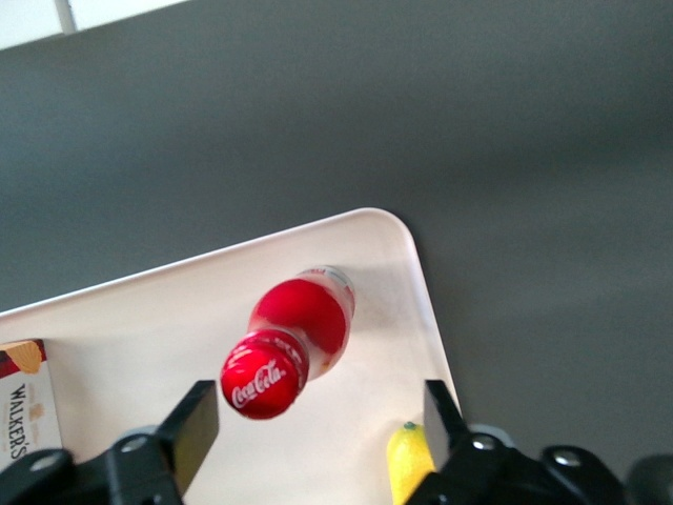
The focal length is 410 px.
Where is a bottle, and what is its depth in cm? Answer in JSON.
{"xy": [296, 339], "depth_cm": 16.1}
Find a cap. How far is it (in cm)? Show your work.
Pixel: (265, 370)
Edge pixels: (232, 406), (298, 340)
Size in the image = sqrt((298 - 232)**2 + (406 - 340)**2) = 93 px
Actual size ~ 3.3 cm
Depth = focal length * actual size / size in the image = 410 * 3.3 / 93 = 14.5 cm
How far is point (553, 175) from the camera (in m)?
0.304
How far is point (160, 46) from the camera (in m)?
0.313
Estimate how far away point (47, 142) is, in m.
0.317
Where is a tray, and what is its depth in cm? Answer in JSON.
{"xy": [131, 341], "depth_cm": 31.8}
